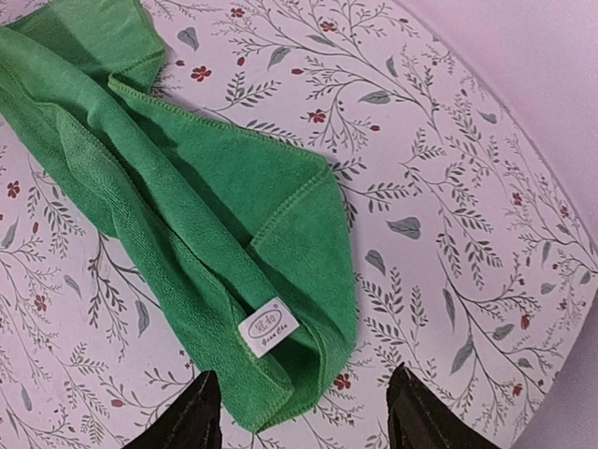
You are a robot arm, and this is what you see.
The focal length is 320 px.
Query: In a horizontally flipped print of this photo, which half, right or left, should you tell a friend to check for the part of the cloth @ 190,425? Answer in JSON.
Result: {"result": "right"}
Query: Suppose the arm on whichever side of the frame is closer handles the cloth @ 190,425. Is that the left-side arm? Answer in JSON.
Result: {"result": "yes"}
